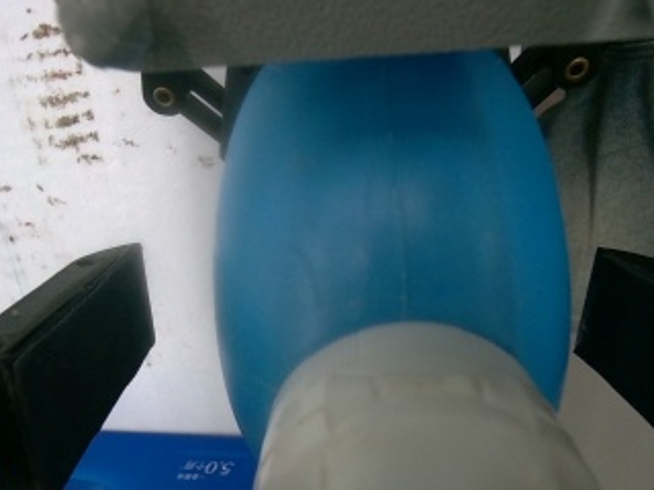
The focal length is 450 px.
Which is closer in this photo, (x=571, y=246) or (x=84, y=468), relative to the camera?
(x=84, y=468)

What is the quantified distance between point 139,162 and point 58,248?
0.080 metres

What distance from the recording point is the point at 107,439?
30.6 cm

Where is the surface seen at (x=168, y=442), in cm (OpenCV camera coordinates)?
(-11.0, 13.7, 30.4)

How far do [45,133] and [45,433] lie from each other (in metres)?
0.221

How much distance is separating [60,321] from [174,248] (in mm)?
188

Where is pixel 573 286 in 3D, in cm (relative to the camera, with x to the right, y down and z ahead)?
(20.2, 3.4, 36.5)

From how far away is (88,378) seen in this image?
88mm

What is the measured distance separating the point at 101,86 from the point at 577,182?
347 millimetres

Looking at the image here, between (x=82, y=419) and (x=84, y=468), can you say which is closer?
(x=82, y=419)

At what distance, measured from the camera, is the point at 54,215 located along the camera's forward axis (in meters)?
0.260

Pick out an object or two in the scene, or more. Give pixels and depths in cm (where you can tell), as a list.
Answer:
- sheet [39, 154]: 24.8 cm
- bulb [391, 246]

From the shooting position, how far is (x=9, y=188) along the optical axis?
0.257 m

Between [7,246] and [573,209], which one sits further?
[573,209]

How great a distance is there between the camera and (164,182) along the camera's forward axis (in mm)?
249

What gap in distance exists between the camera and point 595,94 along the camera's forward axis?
35.3cm

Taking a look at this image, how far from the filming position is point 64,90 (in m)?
0.235

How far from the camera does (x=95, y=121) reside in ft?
0.786
